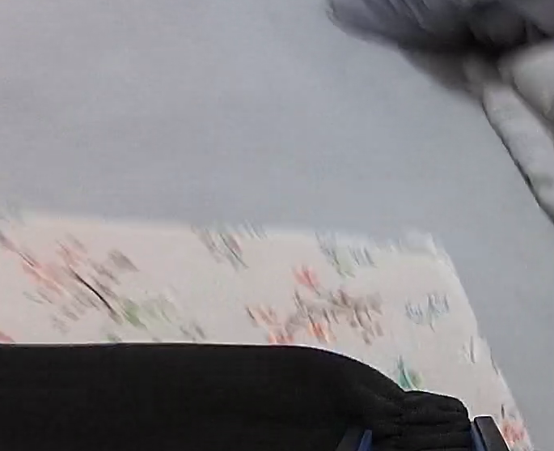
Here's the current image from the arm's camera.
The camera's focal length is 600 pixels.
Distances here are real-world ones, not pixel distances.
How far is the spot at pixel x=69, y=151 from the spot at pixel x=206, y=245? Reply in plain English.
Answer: They're about 4.6 inches apart.
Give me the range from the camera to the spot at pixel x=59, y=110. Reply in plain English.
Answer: It's about 14.7 inches away.
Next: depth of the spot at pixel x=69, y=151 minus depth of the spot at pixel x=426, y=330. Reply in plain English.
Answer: Depth difference is 3.5 inches.
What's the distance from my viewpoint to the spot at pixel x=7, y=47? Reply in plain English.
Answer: It's about 17.8 inches away.
